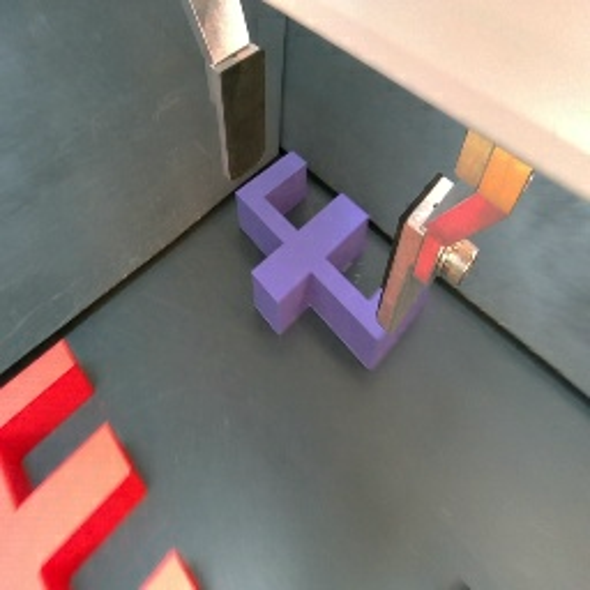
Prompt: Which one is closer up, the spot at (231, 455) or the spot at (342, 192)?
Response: the spot at (231, 455)

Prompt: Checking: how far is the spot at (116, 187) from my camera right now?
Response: 29.0 centimeters

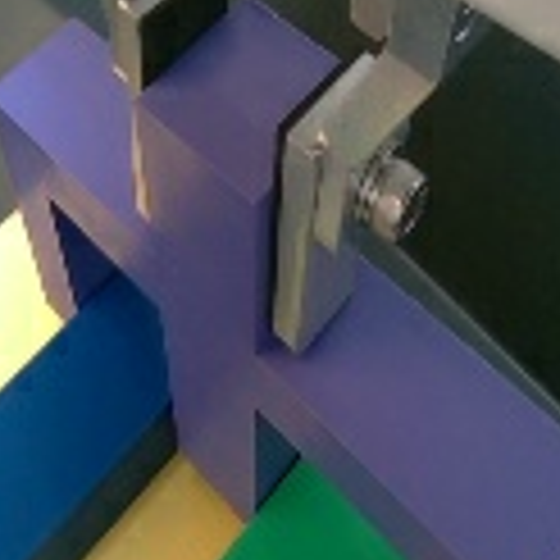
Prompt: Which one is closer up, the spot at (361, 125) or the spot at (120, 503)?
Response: the spot at (361, 125)

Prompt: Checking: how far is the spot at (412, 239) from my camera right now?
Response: 33.4 centimeters

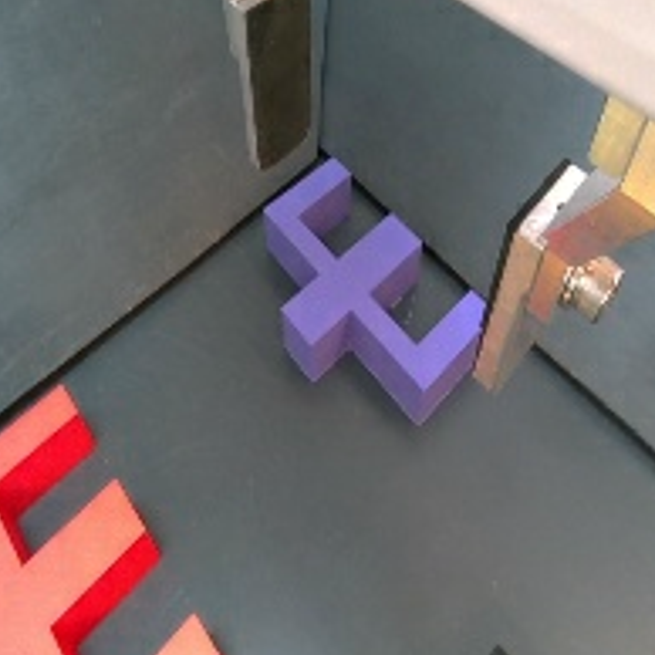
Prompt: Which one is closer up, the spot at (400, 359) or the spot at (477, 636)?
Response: the spot at (477, 636)

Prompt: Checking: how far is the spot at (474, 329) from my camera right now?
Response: 32.5 centimeters

